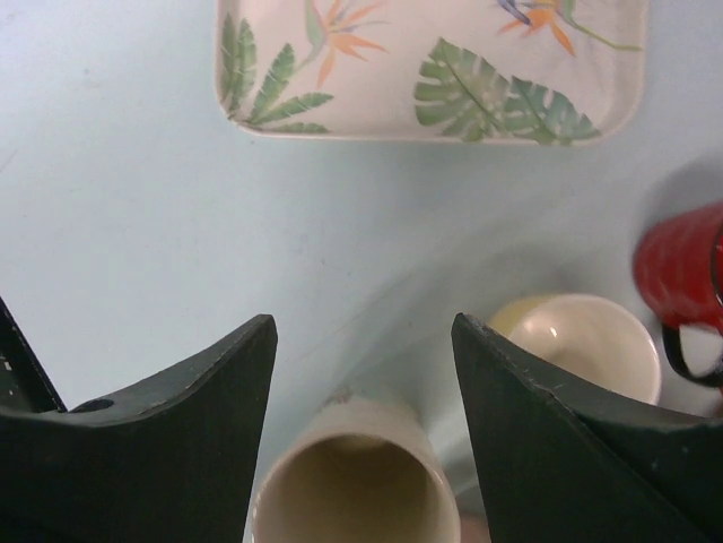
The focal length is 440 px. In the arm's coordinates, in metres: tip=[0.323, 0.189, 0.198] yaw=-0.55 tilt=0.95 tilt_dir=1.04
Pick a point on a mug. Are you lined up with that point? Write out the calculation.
Mug: pixel (359, 480)
Going straight down, the gripper lands at: (374, 312)
Gap right in the picture ≈ -0.011 m
Gap up in the picture ≈ -0.119 m
Picture right, in the arm's axes = (cos(yaw), sin(yaw)) = (cos(-0.55), sin(-0.55)) = (0.853, -0.523)
Picture up, in the arm's axes = (-sin(yaw), cos(yaw)) = (0.523, 0.853)
Move = gap right × picture right + gap up × picture up = -0.011 × (0.853, -0.523) + (-0.119) × (0.523, 0.853) = (-0.072, -0.096) m
New position = tip + move = (0.323, 0.189) + (-0.072, -0.096) = (0.251, 0.093) m
Distance to move = √((-0.072)² + (-0.096)²) = 0.120 m
Lined up (within 0.02 m)? 0.120 ≥ 0.02, so no
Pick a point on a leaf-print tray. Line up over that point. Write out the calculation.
Leaf-print tray: pixel (546, 72)
Going straight down, the gripper lands at: (374, 312)
Gap right in the picture ≈ 0.128 m
Gap up in the picture ≈ 0.174 m
Picture right, in the arm's axes = (cos(yaw), sin(yaw)) = (cos(-0.55), sin(-0.55)) = (0.853, -0.523)
Picture up, in the arm's axes = (-sin(yaw), cos(yaw)) = (0.523, 0.853)
Move = gap right × picture right + gap up × picture up = 0.128 × (0.853, -0.523) + 0.174 × (0.523, 0.853) = (0.200, 0.081) m
New position = tip + move = (0.323, 0.189) + (0.200, 0.081) = (0.523, 0.270) m
Distance to move = √(0.200² + 0.081²) = 0.216 m
Lined up to begin with (within 0.02 m)? 0.216 ≥ 0.02, so no
